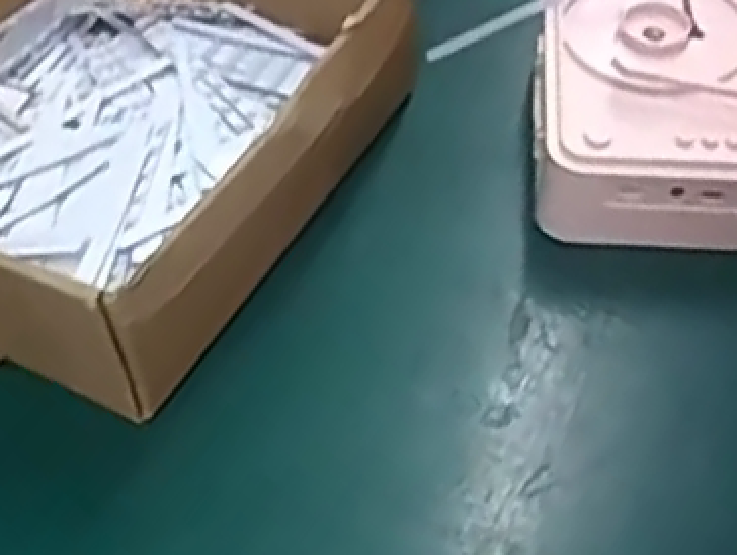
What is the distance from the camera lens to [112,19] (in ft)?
1.783

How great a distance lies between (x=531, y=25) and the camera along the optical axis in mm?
485

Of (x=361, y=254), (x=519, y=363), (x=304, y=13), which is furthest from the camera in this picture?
(x=304, y=13)

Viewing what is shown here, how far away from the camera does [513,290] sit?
0.443 m

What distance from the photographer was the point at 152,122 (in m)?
0.475

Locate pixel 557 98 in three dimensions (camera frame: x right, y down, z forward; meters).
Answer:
(0.073, -0.069, 0.445)

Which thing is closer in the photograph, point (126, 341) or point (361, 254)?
point (126, 341)

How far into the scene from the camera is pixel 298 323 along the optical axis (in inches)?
17.55

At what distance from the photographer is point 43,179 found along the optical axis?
0.456 meters

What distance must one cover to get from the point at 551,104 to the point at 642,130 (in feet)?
0.120

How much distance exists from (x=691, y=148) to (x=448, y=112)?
0.114m

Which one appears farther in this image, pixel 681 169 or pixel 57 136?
pixel 57 136

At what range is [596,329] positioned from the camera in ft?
1.405

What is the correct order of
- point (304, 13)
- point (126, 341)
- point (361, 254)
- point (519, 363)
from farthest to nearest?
point (304, 13) > point (361, 254) > point (519, 363) > point (126, 341)

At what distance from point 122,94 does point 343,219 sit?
10.9 cm

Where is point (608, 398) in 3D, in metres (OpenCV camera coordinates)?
(0.087, 0.044, 0.413)

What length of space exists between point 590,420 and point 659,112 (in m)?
0.121

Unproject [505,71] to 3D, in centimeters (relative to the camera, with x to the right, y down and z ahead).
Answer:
(5.9, -8.8, 49.9)

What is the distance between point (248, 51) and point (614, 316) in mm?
197

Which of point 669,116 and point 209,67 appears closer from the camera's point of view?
point 669,116

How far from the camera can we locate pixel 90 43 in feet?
1.743

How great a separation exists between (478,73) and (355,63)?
0.077 metres

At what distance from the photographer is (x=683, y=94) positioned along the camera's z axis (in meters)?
0.434
